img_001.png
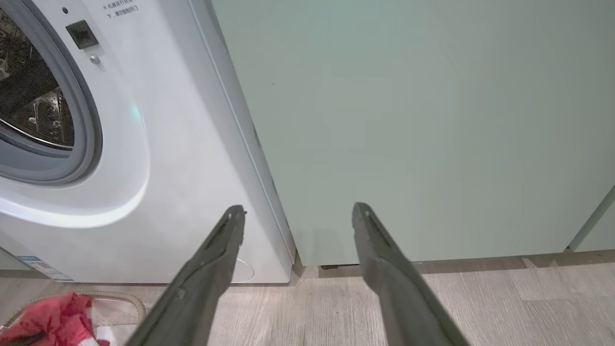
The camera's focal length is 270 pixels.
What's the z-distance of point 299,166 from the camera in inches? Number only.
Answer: 12.1
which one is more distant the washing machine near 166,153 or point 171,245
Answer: point 171,245
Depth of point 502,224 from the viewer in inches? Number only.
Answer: 14.4
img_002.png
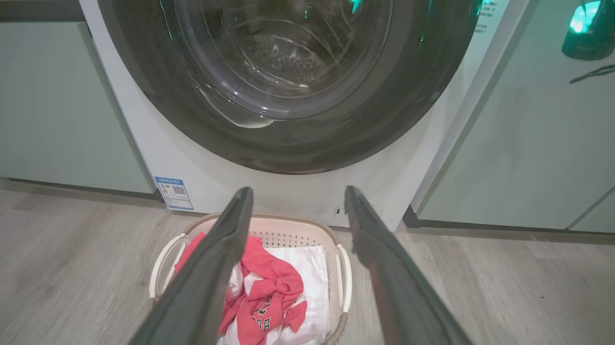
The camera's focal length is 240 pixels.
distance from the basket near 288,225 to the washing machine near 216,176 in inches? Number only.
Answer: 7.7
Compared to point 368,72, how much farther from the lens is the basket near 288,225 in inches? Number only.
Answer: 5.3
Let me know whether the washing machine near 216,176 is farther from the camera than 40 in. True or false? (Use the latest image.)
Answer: false
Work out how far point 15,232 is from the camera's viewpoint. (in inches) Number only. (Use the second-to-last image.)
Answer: 17.6
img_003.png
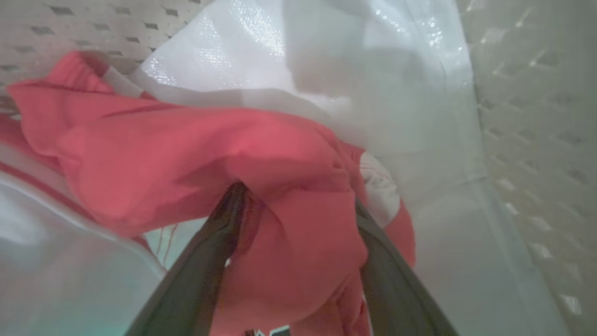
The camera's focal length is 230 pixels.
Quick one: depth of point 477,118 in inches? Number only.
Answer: 6.7
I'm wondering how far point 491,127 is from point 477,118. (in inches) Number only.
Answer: 0.5
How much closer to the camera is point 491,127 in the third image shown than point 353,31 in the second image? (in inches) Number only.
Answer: 6.7
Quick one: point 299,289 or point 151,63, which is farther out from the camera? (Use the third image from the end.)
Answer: point 299,289
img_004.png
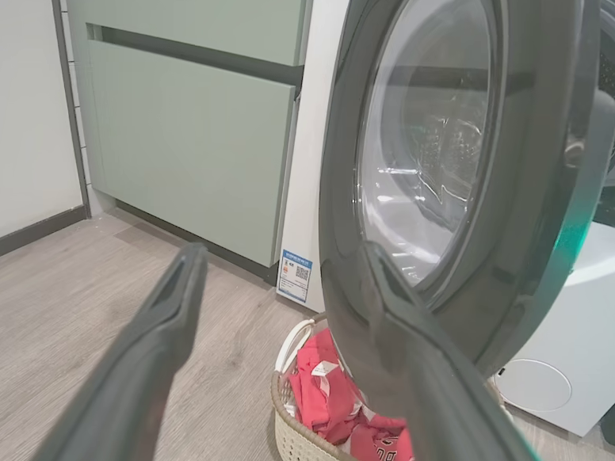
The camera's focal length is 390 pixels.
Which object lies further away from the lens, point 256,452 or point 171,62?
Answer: point 171,62
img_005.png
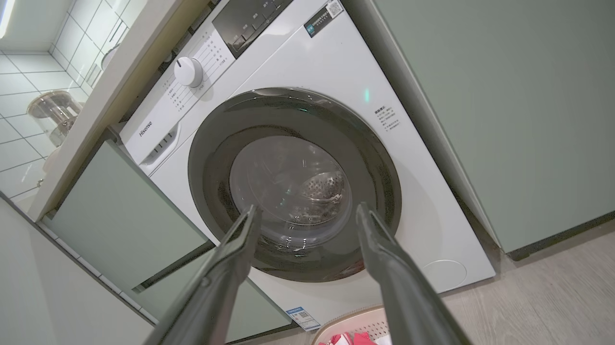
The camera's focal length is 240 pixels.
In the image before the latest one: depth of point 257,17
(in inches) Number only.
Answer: 23.4
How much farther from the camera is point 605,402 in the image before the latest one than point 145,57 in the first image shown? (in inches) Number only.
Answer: 15.6
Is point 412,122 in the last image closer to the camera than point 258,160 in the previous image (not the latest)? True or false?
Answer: true
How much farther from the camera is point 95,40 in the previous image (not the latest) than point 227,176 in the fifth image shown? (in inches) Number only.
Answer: 9.4
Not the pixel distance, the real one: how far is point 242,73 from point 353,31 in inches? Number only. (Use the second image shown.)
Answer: 7.6
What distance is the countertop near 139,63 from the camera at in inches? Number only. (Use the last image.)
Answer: 17.4
